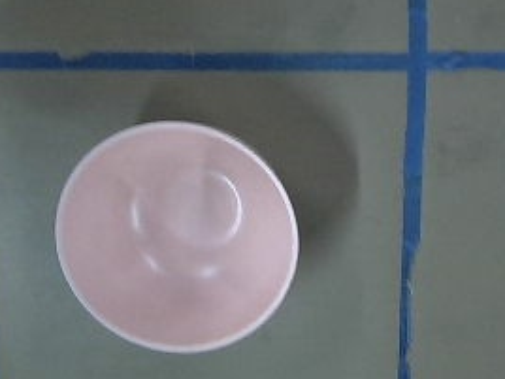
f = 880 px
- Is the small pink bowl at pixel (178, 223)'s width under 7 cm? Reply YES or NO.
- NO
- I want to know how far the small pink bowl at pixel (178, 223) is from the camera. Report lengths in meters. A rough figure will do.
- About 0.49 m.
